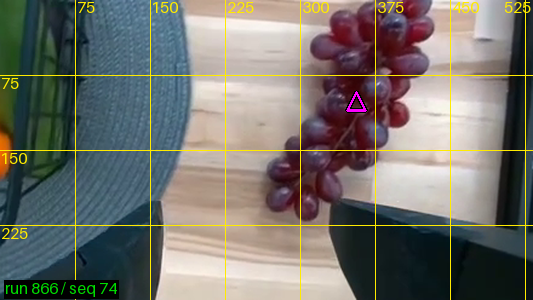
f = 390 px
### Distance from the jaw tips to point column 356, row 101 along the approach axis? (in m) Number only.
0.138

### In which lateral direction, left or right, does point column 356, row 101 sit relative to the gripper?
right

